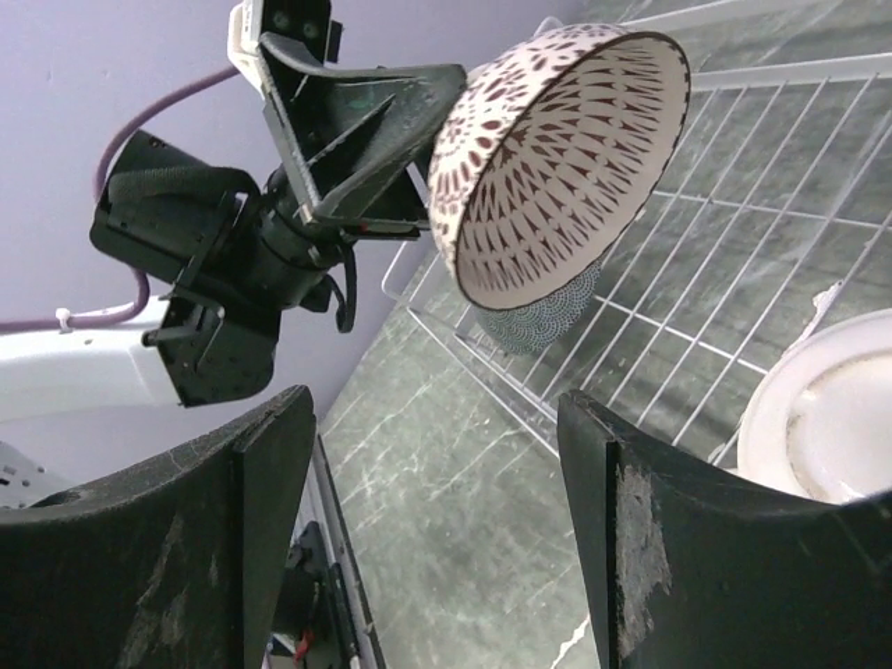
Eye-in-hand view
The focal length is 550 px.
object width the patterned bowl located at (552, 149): 0.10m
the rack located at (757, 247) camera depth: 0.35m
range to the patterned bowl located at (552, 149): 0.24m
